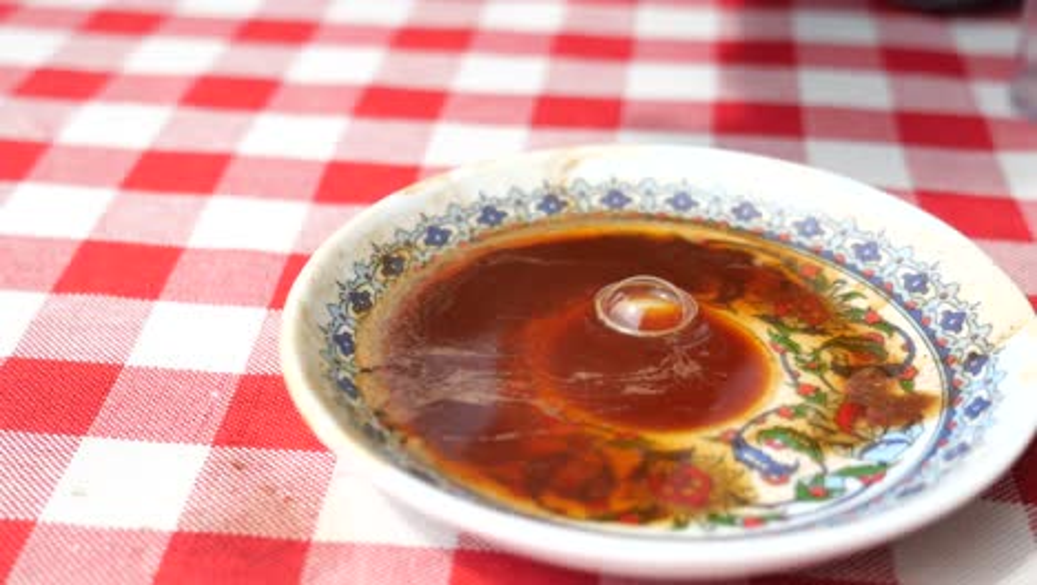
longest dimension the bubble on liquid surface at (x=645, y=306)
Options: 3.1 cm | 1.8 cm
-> 1.8 cm
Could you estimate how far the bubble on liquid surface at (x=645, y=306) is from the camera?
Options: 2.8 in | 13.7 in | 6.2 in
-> 13.7 in
